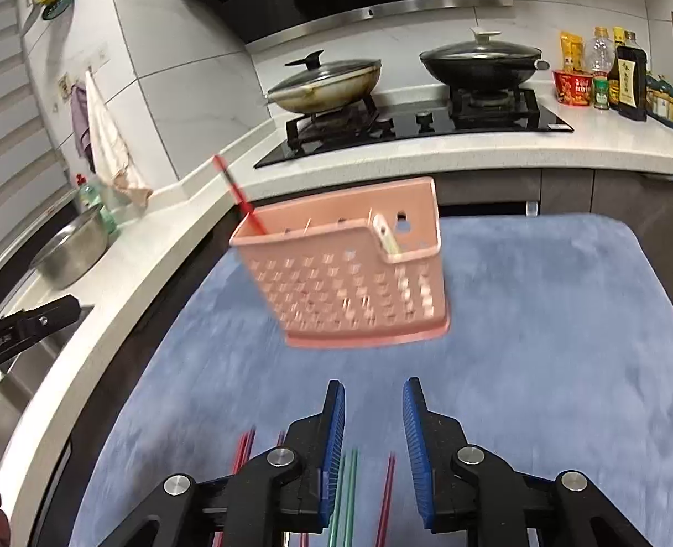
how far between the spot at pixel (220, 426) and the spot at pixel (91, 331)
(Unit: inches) about 12.4 in
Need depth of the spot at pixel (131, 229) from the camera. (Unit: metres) about 0.816 m
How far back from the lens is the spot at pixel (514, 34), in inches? about 31.4 in
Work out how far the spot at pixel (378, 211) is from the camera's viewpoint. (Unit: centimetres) about 32.1 cm
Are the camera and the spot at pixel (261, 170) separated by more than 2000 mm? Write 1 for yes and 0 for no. 0
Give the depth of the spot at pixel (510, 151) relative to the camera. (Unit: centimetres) about 54.7 cm
